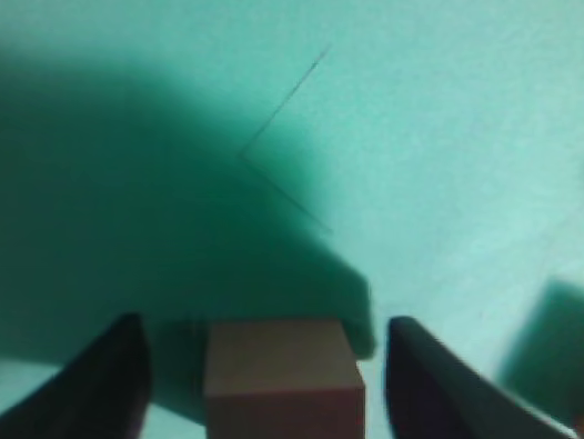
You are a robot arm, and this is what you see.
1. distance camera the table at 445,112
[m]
0.121
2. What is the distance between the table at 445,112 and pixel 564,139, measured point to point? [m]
0.028
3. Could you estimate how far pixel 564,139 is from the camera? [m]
0.125
